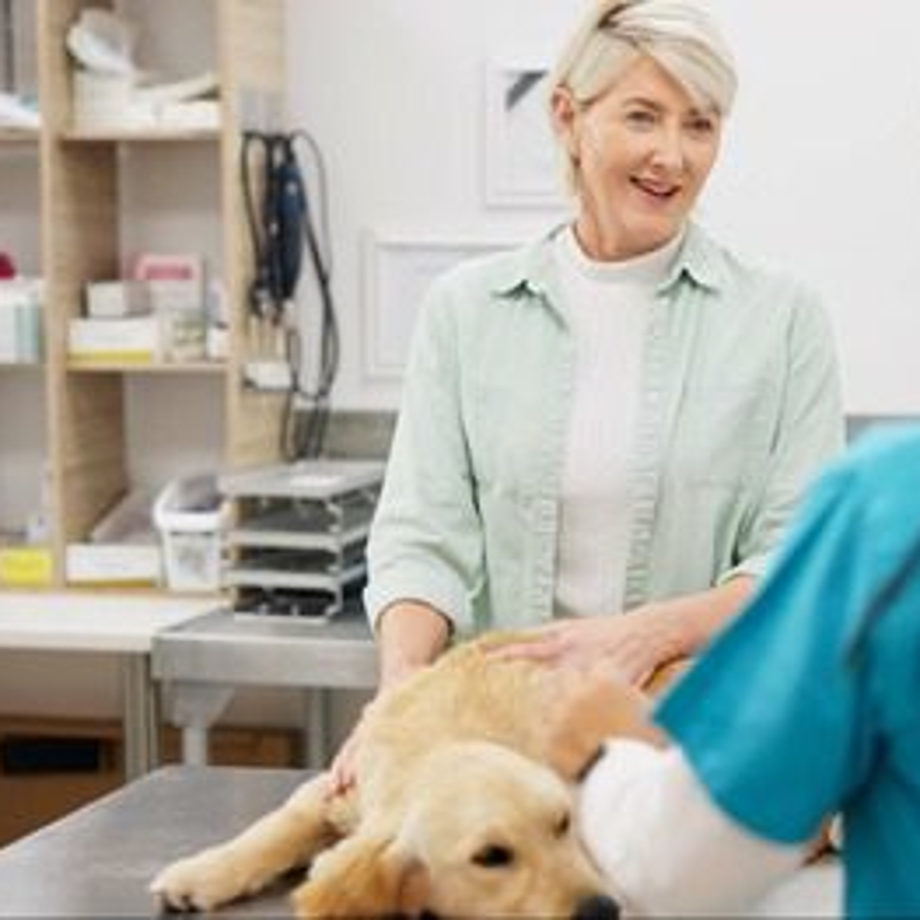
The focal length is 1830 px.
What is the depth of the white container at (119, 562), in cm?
356.1
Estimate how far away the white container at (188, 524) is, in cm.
350.6
